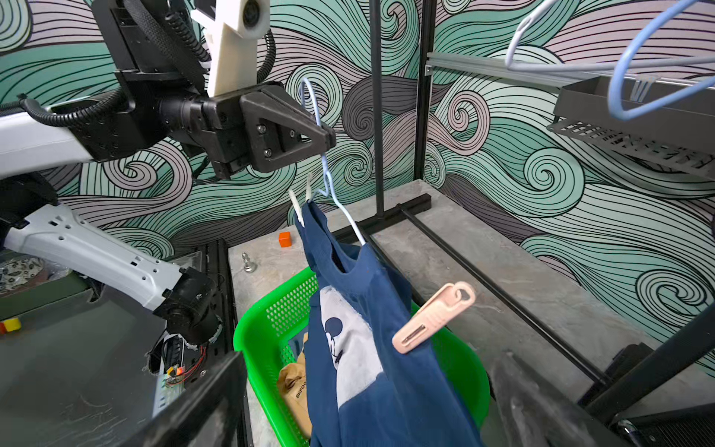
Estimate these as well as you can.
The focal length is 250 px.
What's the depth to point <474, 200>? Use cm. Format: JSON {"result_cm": 80.3}
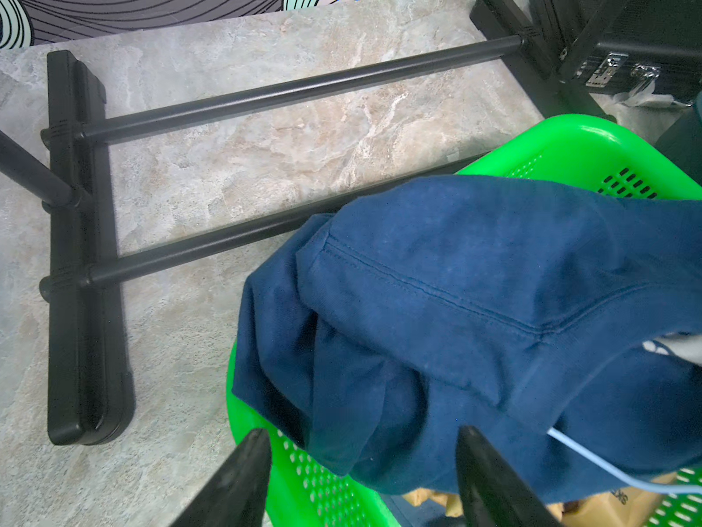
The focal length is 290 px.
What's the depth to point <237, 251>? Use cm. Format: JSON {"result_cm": 29.7}
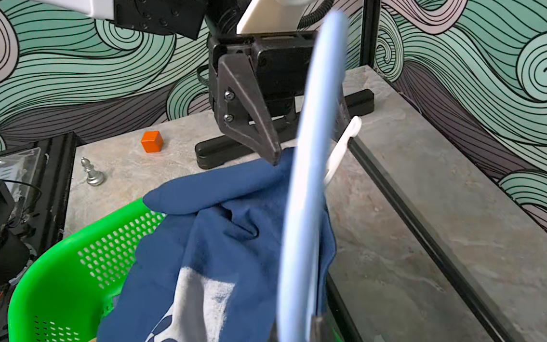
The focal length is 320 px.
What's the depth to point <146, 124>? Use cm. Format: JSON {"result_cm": 77.8}
